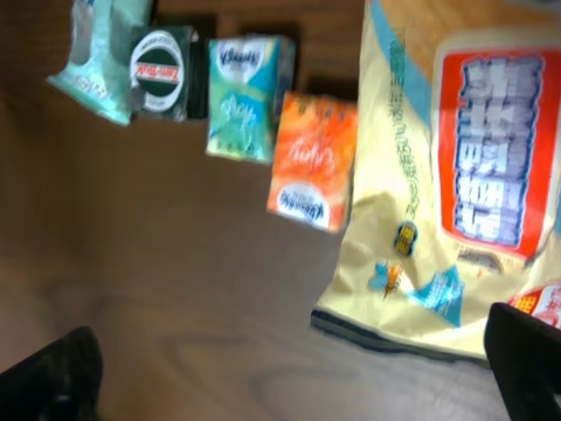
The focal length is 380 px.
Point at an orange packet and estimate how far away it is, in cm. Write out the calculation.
Position in the image: (316, 140)
Edge pixels: (305, 222), (323, 99)
Size in pixels = √((323 − 305)² + (222 − 99)²) = 124 px
True size ≈ 7.0 cm
Depth = focal length × true size ÷ size in pixels = 380 × 7.0 ÷ 124 = 21.5 cm
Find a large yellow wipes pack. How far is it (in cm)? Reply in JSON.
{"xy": [498, 76], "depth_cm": 14.3}
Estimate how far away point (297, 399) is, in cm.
28.9
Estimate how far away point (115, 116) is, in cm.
30.7
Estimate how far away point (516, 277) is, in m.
0.158
